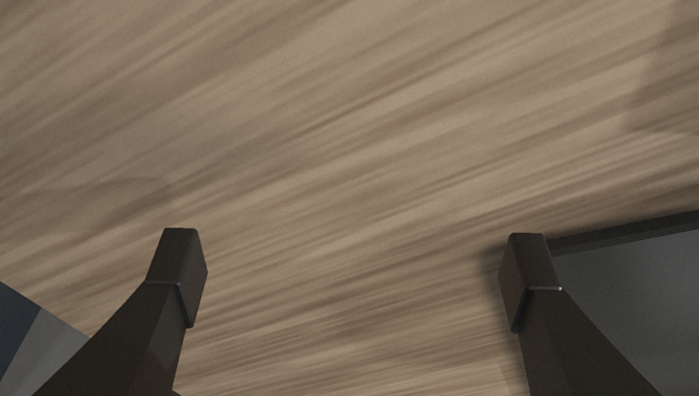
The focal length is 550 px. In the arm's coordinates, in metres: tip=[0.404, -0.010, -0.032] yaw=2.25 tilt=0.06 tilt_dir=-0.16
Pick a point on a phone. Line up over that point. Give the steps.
Phone: pixel (640, 293)
Going straight down, the gripper lands at: (361, 140)
Offset right in the image ≈ 0.110 m
Offset up in the image ≈ -0.063 m
Image right, in the arm's axes = (cos(yaw), sin(yaw)) = (cos(2.25), sin(2.25)) = (-0.628, 0.778)
Image up, in the arm's axes = (-sin(yaw), cos(yaw)) = (-0.778, -0.628)
Move = offset right × image right + offset up × image up = 0.110 × (-0.628, 0.778) + (-0.063) × (-0.778, -0.628) = (-0.020, 0.125) m
Target = tip + move = (0.404, -0.010) + (-0.020, 0.125) = (0.384, 0.115) m
Length of the move = √((-0.020)² + 0.125²) = 0.127 m
Already lined up (within 0.02 m)? 0.127 ≥ 0.02, so no
